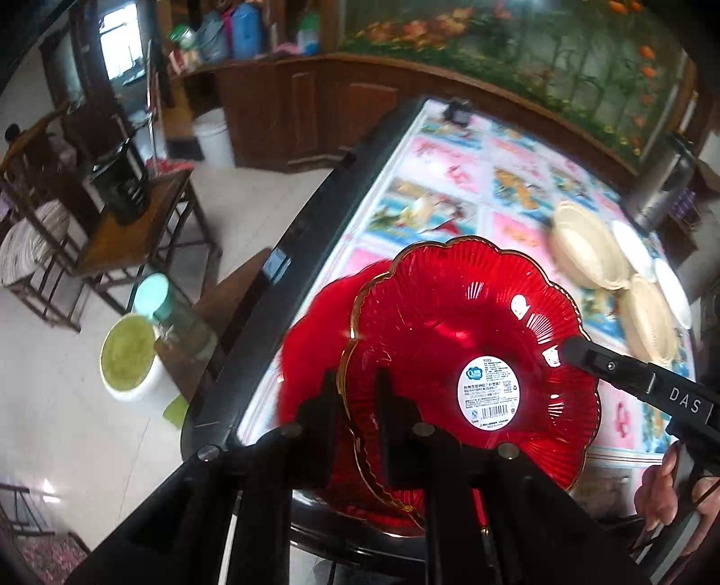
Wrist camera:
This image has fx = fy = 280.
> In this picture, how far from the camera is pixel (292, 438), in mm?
75 millimetres
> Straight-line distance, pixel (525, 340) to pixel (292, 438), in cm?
15.0 centimetres
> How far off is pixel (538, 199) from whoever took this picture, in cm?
36.5 centimetres
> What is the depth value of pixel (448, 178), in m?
0.359 metres
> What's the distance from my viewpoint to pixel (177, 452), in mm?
741 millimetres
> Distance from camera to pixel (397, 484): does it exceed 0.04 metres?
Yes
